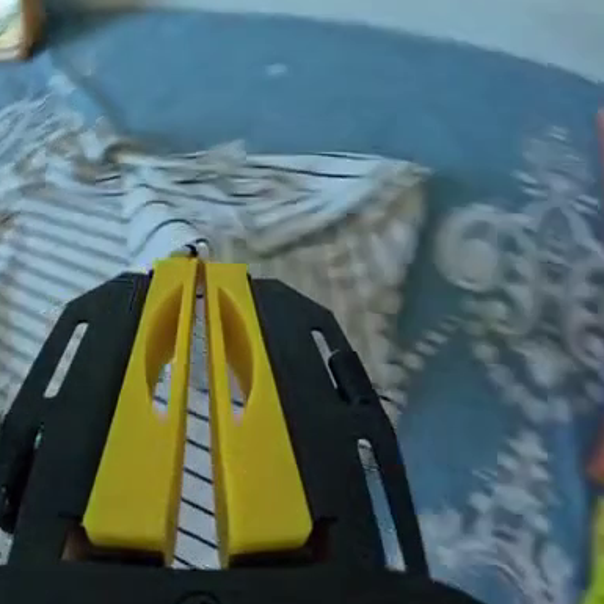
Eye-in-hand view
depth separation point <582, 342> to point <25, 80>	35.7 centimeters
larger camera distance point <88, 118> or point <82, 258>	point <88, 118>
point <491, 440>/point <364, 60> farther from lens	point <364, 60>
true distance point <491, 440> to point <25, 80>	122.6 centimeters
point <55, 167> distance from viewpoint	71.6 centimeters
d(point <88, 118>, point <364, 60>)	56.2 centimeters
